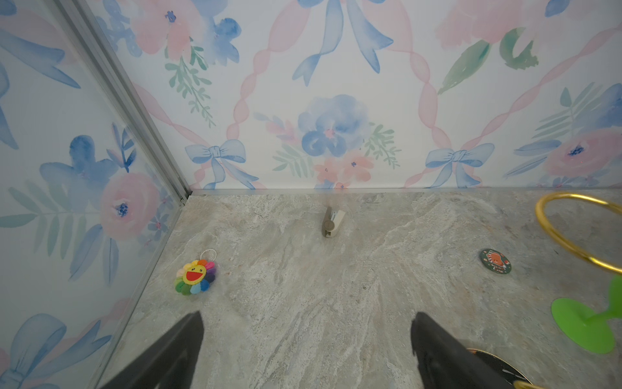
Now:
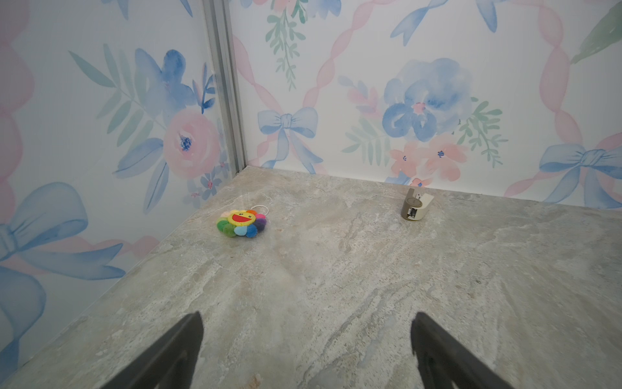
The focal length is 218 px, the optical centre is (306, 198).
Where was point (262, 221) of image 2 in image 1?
[212, 270]
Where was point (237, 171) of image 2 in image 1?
[181, 200]
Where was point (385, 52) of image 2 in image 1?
[291, 92]
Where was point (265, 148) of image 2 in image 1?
[202, 174]
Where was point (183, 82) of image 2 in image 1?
[97, 159]
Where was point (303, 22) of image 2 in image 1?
[205, 69]
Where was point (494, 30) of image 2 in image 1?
[378, 71]
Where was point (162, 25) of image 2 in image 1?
[53, 124]
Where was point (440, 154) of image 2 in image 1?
[353, 164]
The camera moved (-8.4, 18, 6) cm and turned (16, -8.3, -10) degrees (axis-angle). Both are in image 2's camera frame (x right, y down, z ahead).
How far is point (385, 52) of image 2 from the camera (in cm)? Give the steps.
Match in image 1: (291, 92)
Lens distortion: small, but non-square pixels can throw off triangulation
Depth by eye ≈ 38.9 cm
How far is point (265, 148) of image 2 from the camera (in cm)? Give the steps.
Match in image 1: (202, 174)
Lens distortion: small
Without the rotation = (202, 174) rotated by (-16, 8.3, 10) degrees = (239, 221)
Shift in y = 221 - 148 = 73 px
Pixels from centre = 221 - 198 = 23 px
Depth = (focal length × move down - pixels from centre × move ahead) / shift = (218 × 18 - 23 × 6) / 73 = (3924 - 138) / 73 = 3786 / 73 = 51.9 cm
